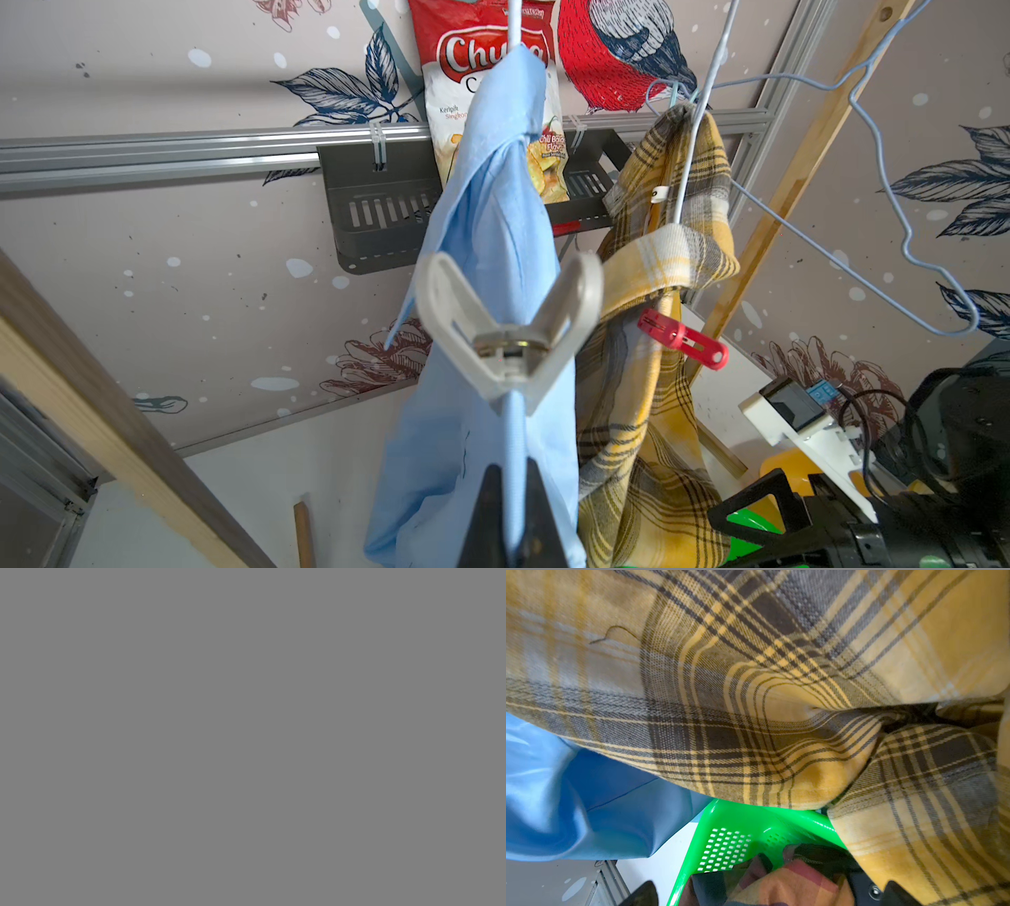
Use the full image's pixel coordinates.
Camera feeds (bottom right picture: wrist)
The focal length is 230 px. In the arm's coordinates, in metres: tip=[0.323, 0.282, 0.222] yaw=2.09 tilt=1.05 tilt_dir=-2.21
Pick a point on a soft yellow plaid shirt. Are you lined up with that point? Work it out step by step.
Soft yellow plaid shirt: pixel (792, 687)
Spot straight below the gripper: (859, 888)
Error right in the image ≈ 0.002 m
Error up in the image ≈ 0.128 m
Image right, in the arm's axes = (cos(yaw), sin(yaw)) = (cos(2.09), sin(2.09)) = (-0.496, 0.868)
Image up, in the arm's axes = (-sin(yaw), cos(yaw)) = (-0.868, -0.496)
Move = error right × image right + error up × image up = 0.002 × (-0.496, 0.868) + 0.128 × (-0.868, -0.496) = (-0.112, -0.062) m
Target = tip + move = (0.323, 0.282) + (-0.112, -0.062) = (0.211, 0.220) m
Length of the move = √((-0.112)² + (-0.062)²) = 0.128 m
Lined up (within 0.02 m)? 0.128 ≥ 0.02, so no
